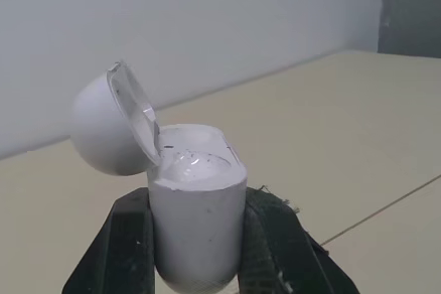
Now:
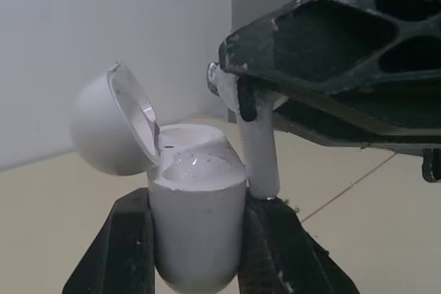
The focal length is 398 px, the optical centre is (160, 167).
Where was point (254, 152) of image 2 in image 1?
moved
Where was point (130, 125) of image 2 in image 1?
moved
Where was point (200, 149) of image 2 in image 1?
moved
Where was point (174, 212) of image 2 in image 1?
moved
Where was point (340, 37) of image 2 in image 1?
moved
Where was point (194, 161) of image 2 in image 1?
moved
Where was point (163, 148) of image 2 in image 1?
moved
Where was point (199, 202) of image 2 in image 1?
moved
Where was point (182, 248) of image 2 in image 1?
moved
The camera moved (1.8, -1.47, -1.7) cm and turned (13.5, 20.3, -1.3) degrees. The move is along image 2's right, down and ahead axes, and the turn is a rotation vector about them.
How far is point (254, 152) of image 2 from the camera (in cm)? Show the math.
Match in image 1: it moved, so can't triangulate
Depth by eye ≈ 8.0 cm
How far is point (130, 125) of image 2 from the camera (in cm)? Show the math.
Match in image 1: it moved, so can't triangulate
Depth by eye ≈ 7.6 cm
